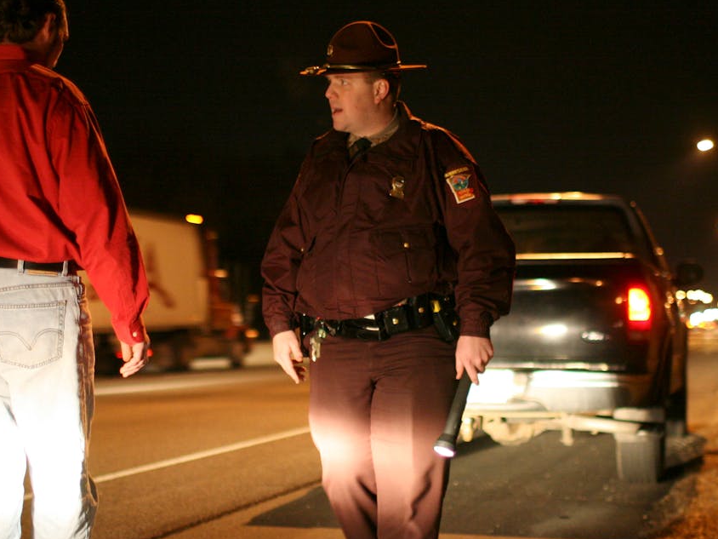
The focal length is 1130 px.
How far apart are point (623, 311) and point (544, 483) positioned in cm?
156

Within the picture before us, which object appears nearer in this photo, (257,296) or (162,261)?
(162,261)

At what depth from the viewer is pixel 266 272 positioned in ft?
13.2

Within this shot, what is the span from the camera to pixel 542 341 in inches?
272

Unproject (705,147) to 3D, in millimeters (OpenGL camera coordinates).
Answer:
(7930, 2775, -26609)

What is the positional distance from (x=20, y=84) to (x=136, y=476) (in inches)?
204

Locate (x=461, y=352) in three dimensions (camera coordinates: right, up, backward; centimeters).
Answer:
(33, -27, -369)

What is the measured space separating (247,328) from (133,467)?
85.6 ft

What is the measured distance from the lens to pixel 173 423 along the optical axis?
1216cm

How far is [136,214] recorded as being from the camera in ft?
87.4

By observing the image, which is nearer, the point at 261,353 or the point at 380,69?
the point at 380,69

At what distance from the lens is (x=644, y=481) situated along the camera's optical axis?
7.55 metres

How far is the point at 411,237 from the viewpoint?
12.4 ft

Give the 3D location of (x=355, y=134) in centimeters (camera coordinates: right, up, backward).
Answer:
(-1, 46, -394)

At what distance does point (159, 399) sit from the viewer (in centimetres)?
1593

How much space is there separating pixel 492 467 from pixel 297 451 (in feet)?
6.11

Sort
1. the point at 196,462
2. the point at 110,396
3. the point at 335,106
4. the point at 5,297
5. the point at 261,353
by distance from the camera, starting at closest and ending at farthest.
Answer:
the point at 5,297
the point at 335,106
the point at 196,462
the point at 110,396
the point at 261,353

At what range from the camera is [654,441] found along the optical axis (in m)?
7.40

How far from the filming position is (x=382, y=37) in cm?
394

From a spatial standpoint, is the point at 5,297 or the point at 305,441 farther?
the point at 305,441

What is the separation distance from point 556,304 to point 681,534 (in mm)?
1635

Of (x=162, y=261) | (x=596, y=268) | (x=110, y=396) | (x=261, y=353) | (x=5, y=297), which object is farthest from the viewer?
(x=261, y=353)

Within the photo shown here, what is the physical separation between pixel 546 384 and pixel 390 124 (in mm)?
3322
